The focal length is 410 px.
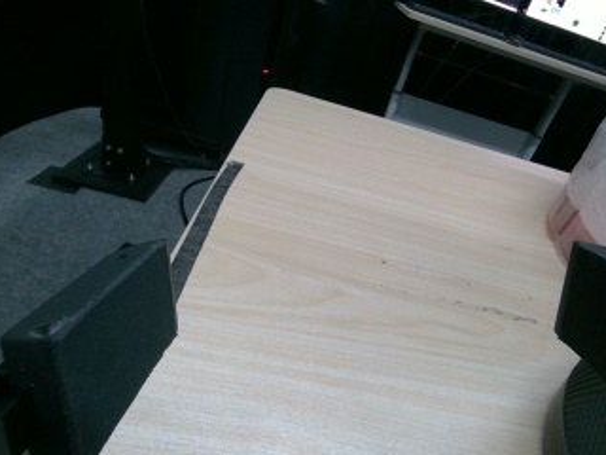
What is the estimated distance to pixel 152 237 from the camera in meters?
1.258

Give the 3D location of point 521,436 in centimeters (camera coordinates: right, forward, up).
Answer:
(9.6, 17.2, -9.2)

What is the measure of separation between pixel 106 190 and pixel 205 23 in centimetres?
63.2

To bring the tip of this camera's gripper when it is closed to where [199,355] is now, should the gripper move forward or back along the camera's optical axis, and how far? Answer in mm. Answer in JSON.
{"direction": "forward", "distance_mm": 60}

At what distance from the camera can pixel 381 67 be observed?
2.046 m

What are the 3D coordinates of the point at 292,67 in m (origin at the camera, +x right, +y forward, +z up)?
(-0.042, 1.739, 0.675)

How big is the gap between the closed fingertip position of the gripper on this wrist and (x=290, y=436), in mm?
83

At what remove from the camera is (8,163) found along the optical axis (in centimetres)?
138.2

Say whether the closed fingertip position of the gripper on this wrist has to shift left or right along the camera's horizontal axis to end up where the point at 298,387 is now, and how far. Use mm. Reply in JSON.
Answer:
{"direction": "left", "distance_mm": 19}

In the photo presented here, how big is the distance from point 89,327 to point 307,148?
32.9 cm

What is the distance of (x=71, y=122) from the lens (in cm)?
170.7

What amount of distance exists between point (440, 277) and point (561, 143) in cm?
227.8

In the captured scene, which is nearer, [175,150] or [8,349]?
[8,349]

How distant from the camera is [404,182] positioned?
1.212 ft

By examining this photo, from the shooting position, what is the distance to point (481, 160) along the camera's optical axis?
1.582ft

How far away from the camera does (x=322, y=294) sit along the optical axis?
0.220 m

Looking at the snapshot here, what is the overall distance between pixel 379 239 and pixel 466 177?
0.197 m

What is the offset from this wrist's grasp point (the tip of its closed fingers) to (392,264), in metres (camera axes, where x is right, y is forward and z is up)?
(0.040, 0.145, -0.016)

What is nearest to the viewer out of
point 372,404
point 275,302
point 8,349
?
point 8,349

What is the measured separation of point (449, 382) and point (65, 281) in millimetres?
1081

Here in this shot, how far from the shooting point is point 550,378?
20.5cm

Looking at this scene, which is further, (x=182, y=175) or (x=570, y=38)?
(x=570, y=38)

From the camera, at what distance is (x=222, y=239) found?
23.8 centimetres

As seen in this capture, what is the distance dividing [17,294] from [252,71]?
3.200 feet

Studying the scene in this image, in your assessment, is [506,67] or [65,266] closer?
[65,266]

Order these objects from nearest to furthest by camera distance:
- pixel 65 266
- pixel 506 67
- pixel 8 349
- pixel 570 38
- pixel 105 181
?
pixel 8 349, pixel 65 266, pixel 105 181, pixel 570 38, pixel 506 67

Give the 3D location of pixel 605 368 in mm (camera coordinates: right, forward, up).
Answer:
(62, 80, -29)
